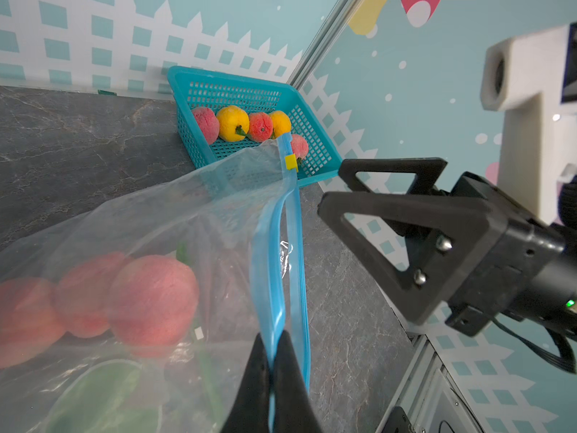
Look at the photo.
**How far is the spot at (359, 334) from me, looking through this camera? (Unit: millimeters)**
519

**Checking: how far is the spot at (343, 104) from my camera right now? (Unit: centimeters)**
66.8

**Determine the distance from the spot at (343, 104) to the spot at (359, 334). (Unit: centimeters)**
53.6

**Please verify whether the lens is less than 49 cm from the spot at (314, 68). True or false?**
false

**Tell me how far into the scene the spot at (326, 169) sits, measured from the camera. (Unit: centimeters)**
62.1

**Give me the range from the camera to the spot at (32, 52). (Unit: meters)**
0.340

